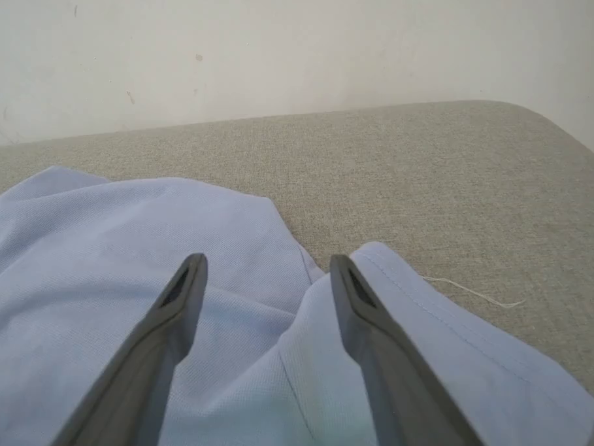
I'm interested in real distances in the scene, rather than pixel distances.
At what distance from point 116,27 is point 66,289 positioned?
427mm

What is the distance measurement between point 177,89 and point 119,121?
12.3 centimetres

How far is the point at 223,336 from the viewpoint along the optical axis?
15.9 centimetres

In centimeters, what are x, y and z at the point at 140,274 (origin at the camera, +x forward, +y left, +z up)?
(17.1, 8.6, -2.8)

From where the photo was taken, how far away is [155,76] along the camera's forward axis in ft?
1.57

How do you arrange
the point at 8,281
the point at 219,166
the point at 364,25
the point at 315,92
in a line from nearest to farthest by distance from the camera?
the point at 8,281 → the point at 219,166 → the point at 364,25 → the point at 315,92

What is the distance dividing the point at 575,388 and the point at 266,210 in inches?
7.38

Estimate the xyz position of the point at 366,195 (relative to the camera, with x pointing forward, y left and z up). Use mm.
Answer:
(274, -56, 23)

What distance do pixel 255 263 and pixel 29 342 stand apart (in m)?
0.12

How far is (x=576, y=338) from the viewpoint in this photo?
0.19 m

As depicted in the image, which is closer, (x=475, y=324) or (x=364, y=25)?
(x=475, y=324)

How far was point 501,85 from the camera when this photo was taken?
20.94 inches

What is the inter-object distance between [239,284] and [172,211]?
74mm

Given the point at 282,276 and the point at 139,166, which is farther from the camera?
the point at 139,166

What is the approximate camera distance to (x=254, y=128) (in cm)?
37.8

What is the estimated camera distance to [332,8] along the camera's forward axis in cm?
43.5

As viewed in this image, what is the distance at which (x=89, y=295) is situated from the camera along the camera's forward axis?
16.3cm

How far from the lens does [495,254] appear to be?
0.23 metres

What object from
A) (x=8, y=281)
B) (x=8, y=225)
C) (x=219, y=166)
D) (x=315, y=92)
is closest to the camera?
(x=8, y=281)

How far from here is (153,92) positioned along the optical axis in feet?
1.63

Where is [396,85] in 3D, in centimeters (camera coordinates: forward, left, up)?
(52.0, -15.6, 21.7)

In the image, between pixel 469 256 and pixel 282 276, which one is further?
pixel 469 256

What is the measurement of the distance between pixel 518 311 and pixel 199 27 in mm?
482
